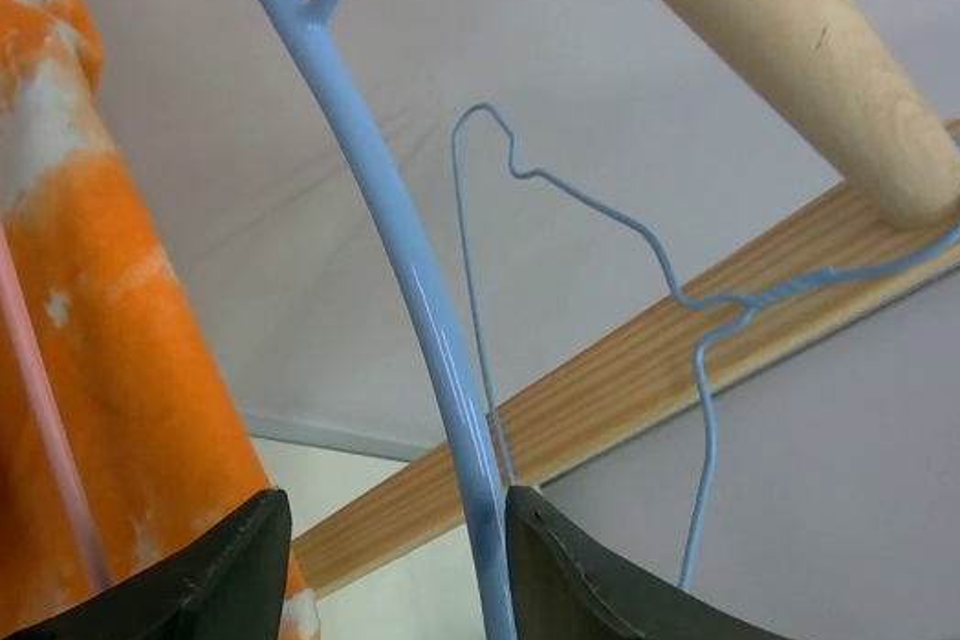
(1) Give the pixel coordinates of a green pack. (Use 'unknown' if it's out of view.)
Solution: unknown
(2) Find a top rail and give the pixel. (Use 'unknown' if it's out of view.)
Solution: x=821, y=83
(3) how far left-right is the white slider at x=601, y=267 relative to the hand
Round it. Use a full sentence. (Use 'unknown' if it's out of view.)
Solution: unknown
